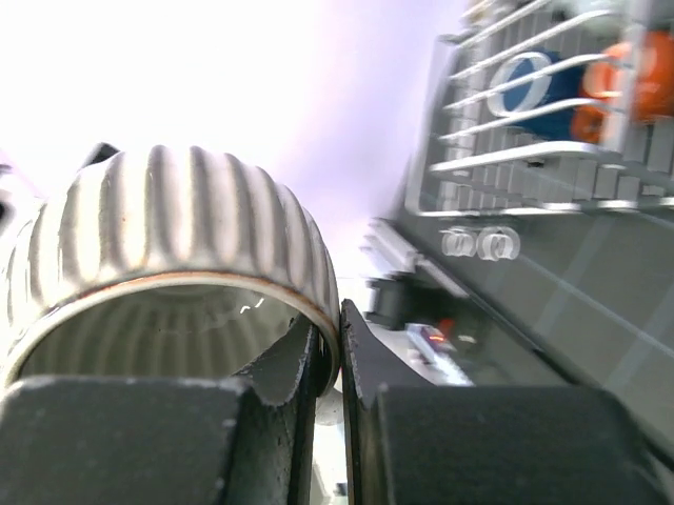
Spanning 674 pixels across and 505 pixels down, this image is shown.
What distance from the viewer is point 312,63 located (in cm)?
75.3

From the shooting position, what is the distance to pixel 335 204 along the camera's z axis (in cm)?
89.8

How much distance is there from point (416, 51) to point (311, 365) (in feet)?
2.727

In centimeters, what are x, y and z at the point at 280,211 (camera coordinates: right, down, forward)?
(-1.7, -1.2, 11.9)

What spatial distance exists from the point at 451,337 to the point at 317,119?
1.556 ft

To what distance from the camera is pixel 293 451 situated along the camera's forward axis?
6.7cm

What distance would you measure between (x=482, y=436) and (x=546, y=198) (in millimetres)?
583

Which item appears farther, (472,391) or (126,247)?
(126,247)

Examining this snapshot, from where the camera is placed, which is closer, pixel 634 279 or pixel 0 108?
pixel 634 279

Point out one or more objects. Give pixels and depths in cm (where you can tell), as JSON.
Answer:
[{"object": "blue cup", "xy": [532, 88], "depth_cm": 43.3}, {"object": "orange cup", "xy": [642, 74]}]

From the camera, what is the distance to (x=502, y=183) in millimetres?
617

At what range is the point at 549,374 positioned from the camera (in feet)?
1.635

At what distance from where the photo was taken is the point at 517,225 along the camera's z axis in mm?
581

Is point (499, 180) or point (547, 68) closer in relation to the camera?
point (547, 68)

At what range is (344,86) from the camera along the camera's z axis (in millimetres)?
790

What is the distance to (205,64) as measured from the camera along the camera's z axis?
0.699 meters

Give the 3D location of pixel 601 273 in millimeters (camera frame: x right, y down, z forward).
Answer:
(299, 24, 464)
